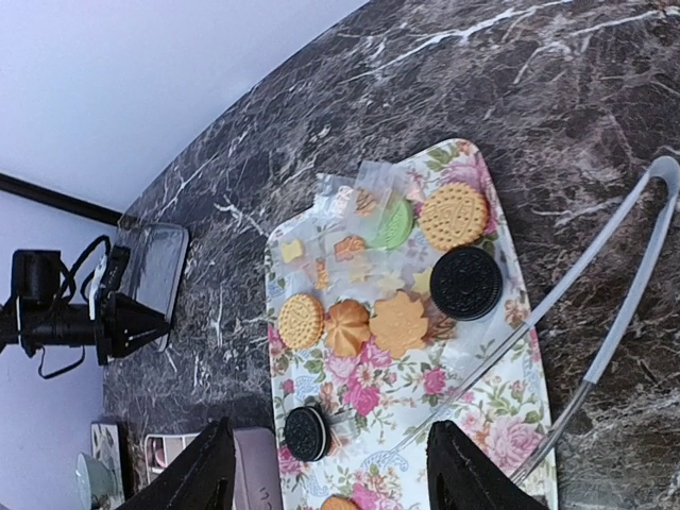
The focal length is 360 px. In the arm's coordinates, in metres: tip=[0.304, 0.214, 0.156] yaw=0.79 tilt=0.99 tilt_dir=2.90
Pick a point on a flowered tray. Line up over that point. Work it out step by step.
Flowered tray: at (367, 395)
Going straight down, the gripper lands at: (476, 402)
Gap right in the picture ≈ -0.081 m
Gap up in the picture ≈ 0.007 m
Picture right, in the arm's axes = (cos(yaw), sin(yaw)) = (cos(0.79), sin(0.79)) = (0.704, 0.710)
Picture up, in the arm's axes = (-sin(yaw), cos(yaw)) = (-0.710, 0.704)
Move = gap right × picture right + gap up × picture up = -0.081 × (0.704, 0.710) + 0.007 × (-0.710, 0.704) = (-0.062, -0.053) m
New position = tip + move = (0.304, 0.214) + (-0.062, -0.053) = (0.242, 0.161) m
Distance to move = √((-0.062)² + (-0.053)²) = 0.082 m
Lined up before the move (within 0.02 m)? 0.082 ≥ 0.02, so no
